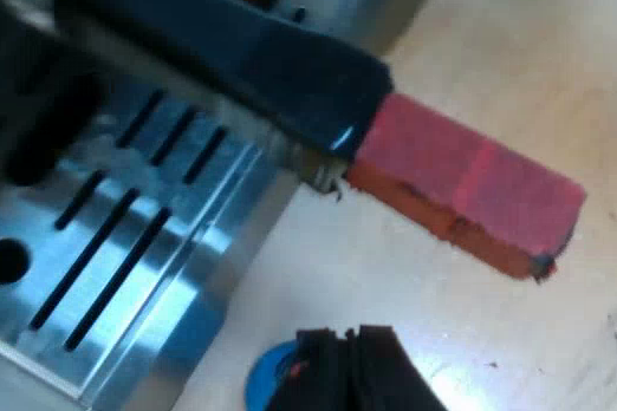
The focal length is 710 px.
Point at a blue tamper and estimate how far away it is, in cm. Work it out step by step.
Pixel: (266, 379)
Opposite edges: (245, 409), (289, 340)
Size in the image = √((289 − 245)² + (409 − 340)²) = 82 px
Real size ≈ 3.5 cm
Distance = focal length × real size ÷ size in the image = 710 × 3.5 ÷ 82 = 30.3 cm
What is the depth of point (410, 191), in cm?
14.6
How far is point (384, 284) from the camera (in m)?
0.339
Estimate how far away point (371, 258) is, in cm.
34.2
